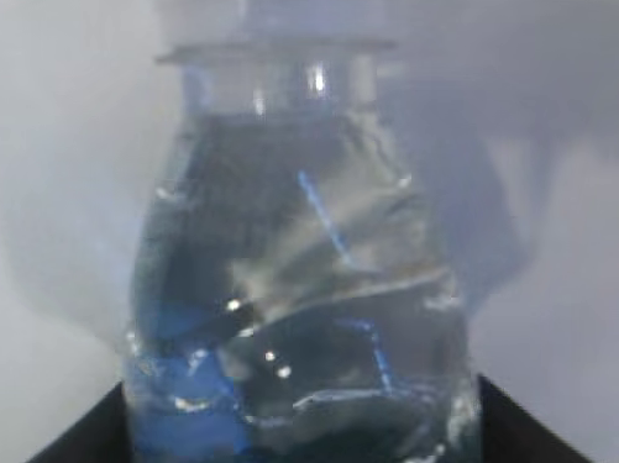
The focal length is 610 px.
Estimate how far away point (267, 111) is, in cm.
11.7
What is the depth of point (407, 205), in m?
0.125
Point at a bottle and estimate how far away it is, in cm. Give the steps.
Position in the image: (272, 191)
Endpoints: (134, 277), (452, 277)
Size in the image = 452 - 134 = 318 px
Real size: about 6.7 cm
Depth = focal length * real size / size in the image = 610 * 6.7 / 318 = 12.9 cm
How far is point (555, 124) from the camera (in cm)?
12.3
